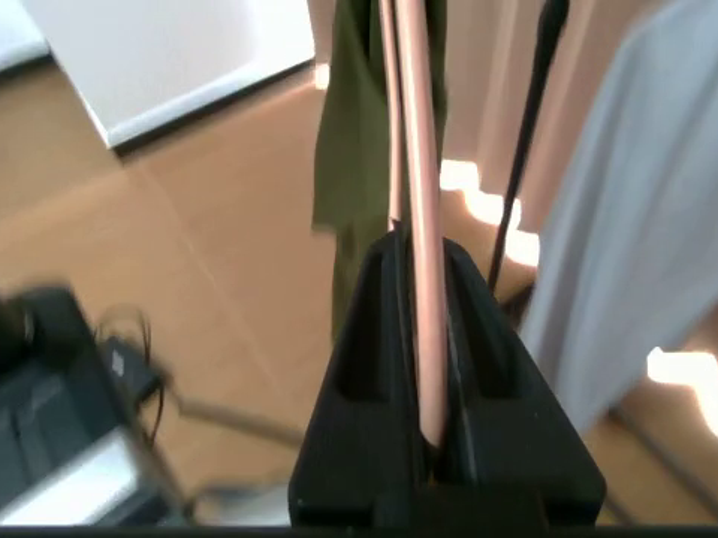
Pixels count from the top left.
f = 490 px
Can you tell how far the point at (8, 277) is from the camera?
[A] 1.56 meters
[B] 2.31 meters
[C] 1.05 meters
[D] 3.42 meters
A
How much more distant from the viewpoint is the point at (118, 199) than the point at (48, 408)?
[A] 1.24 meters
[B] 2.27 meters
A
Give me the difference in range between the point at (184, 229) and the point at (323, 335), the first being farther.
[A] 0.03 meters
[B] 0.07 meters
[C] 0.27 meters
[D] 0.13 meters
C
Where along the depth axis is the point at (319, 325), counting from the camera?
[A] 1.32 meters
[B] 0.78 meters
A
